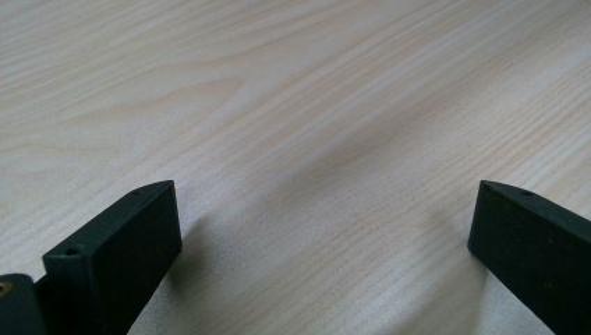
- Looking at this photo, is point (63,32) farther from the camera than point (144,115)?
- yes
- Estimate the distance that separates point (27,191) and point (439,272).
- I'd say 19.0 centimetres.
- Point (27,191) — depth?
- 14.2 centimetres.
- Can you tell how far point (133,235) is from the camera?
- I'd say 7.1 centimetres.
